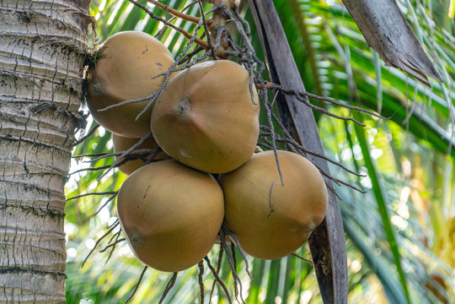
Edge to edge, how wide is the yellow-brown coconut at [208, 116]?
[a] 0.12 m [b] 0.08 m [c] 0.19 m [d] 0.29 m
[c] 0.19 m
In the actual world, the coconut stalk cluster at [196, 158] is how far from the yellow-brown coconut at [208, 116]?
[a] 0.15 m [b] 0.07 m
[b] 0.07 m
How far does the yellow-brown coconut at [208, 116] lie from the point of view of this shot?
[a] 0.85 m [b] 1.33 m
[b] 1.33 m
